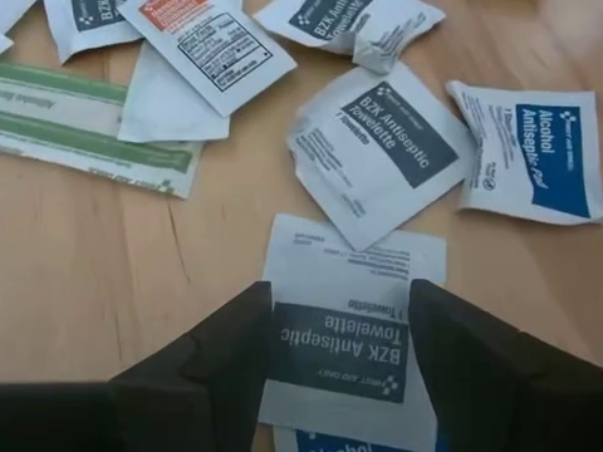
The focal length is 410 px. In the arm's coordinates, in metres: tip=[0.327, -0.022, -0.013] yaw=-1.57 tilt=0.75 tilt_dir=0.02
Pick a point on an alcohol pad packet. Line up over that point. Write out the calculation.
Alcohol pad packet: at (538, 150)
Going straight down, the gripper lands at: (344, 298)
Gap right in the picture ≈ 0.062 m
Gap up in the picture ≈ 0.047 m
Picture right, in the arm's axes = (cos(yaw), sin(yaw)) = (cos(-1.57), sin(-1.57)) = (0.001, -1.000)
Picture up, in the arm's axes = (-sin(yaw), cos(yaw)) = (1.000, 0.001)
Move = gap right × picture right + gap up × picture up = 0.062 × (0.001, -1.000) + 0.047 × (1.000, 0.001) = (0.047, -0.062) m
Goal = tip + move = (0.327, -0.022) + (0.047, -0.062) = (0.374, -0.084) m
Length of the move = √(0.047² + (-0.062)²) = 0.078 m
Lined up before the move (within 0.02 m)? 0.078 ≥ 0.02, so no
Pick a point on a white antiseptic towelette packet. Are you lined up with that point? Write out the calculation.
White antiseptic towelette packet: at (354, 329)
Going straight down, the gripper lands at: (344, 298)
Gap right in the picture ≈ 0.002 m
Gap up in the picture ≈ -0.009 m
Picture right, in the arm's axes = (cos(yaw), sin(yaw)) = (cos(-1.57), sin(-1.57)) = (0.001, -1.000)
Picture up, in the arm's axes = (-sin(yaw), cos(yaw)) = (1.000, 0.001)
Move = gap right × picture right + gap up × picture up = 0.002 × (0.001, -1.000) + (-0.009) × (1.000, 0.001) = (-0.009, -0.002) m
Goal = tip + move = (0.327, -0.022) + (-0.009, -0.002) = (0.318, -0.024) m
Length of the move = √((-0.009)² + (-0.002)²) = 0.009 m
Lined up (within 0.02 m)? 0.009 < 0.02, so yes
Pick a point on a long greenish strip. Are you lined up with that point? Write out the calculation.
Long greenish strip: at (65, 128)
Going straight down, the gripper lands at: (344, 298)
Gap right in the picture ≈ -0.088 m
Gap up in the picture ≈ 0.054 m
Picture right, in the arm's axes = (cos(yaw), sin(yaw)) = (cos(-1.57), sin(-1.57)) = (0.001, -1.000)
Picture up, in the arm's axes = (-sin(yaw), cos(yaw)) = (1.000, 0.001)
Move = gap right × picture right + gap up × picture up = -0.088 × (0.001, -1.000) + 0.054 × (1.000, 0.001) = (0.054, 0.088) m
Goal = tip + move = (0.327, -0.022) + (0.054, 0.088) = (0.381, 0.066) m
Length of the move = √(0.054² + 0.088²) = 0.103 m
Lined up (within 0.02 m)? 0.103 ≥ 0.02, so no
